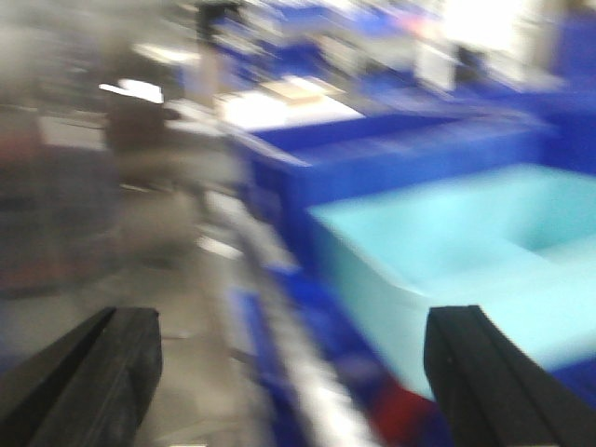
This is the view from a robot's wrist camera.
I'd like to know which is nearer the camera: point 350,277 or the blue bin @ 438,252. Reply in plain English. Depth-wise, of point 350,277 and the blue bin @ 438,252, the nearer is point 350,277.
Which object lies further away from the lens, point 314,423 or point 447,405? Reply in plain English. Of the pair point 314,423 and point 447,405, the one farther out is point 314,423.
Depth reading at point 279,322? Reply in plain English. Measured from the camera, point 279,322 is 56.9 cm away.
